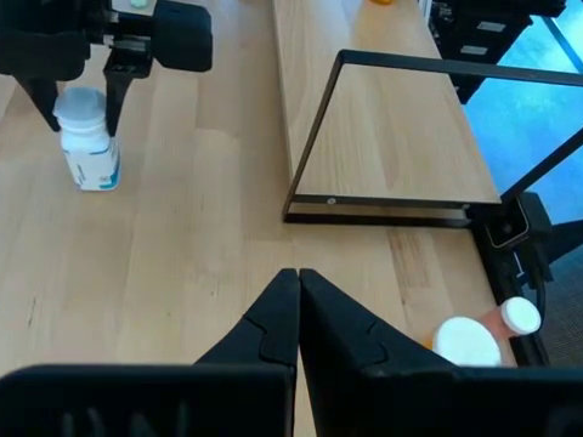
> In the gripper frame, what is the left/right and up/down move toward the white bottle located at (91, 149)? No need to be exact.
147mm to the left, 3mm up
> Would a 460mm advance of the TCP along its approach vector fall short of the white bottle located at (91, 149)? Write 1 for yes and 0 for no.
0
